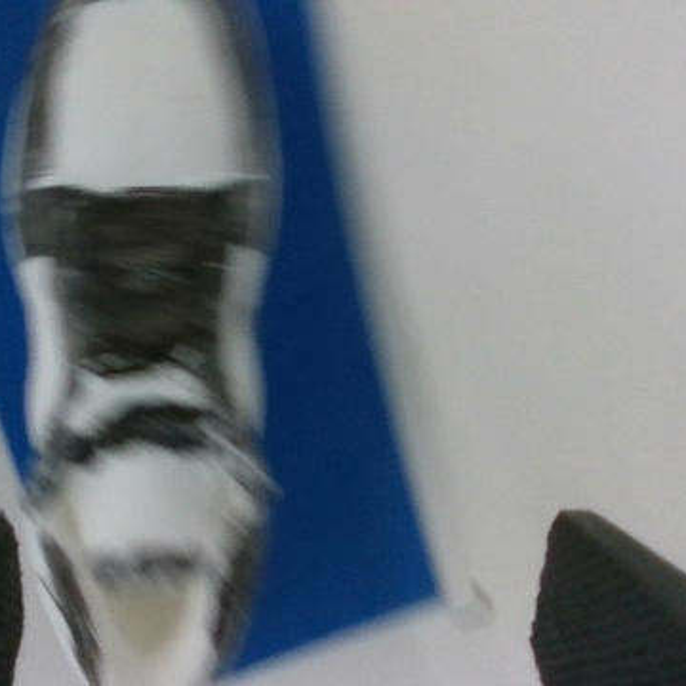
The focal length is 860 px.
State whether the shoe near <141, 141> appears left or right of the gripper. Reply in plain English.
From the hand's current position, the shoe near <141, 141> is to the left.
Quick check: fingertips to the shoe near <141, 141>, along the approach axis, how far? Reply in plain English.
To be level with the shoe near <141, 141>, the gripper must still advance 7.7 cm.
